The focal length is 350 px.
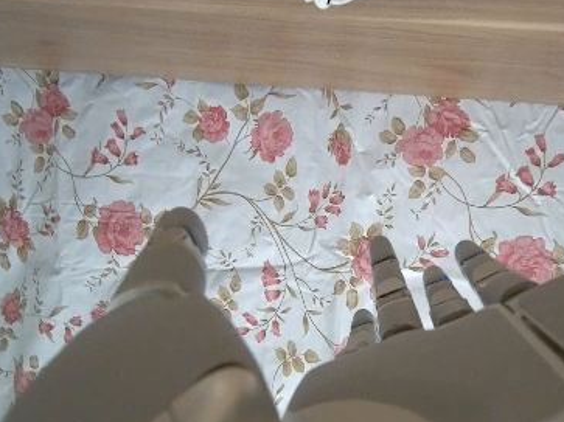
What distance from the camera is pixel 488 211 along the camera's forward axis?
1.348 ft

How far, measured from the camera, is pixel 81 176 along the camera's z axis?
605mm

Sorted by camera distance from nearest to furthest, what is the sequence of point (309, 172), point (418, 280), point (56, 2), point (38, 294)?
point (56, 2), point (418, 280), point (309, 172), point (38, 294)

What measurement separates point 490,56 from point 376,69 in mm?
118

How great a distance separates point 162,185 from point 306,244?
234 mm

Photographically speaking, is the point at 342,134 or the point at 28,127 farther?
the point at 28,127

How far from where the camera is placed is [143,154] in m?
0.572

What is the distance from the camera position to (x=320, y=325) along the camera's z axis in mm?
483

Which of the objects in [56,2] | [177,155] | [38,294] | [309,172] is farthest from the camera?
[38,294]

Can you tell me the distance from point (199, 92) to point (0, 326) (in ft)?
1.665

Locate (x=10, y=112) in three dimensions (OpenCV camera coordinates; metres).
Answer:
(-0.404, -0.133, 0.644)

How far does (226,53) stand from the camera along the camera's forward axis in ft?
1.382

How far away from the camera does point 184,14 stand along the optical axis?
0.351 m

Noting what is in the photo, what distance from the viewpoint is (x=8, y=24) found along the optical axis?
443 millimetres

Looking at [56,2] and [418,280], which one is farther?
[418,280]

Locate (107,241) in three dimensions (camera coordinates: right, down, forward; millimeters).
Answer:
(-258, 47, 597)

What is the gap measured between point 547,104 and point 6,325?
89.1 cm

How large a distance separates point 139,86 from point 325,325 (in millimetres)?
415

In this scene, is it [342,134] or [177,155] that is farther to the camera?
[177,155]

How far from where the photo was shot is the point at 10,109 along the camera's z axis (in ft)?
2.110

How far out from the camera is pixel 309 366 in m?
0.492

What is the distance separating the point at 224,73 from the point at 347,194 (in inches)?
8.26

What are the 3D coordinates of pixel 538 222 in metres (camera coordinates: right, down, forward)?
(0.330, 0.012, 0.391)
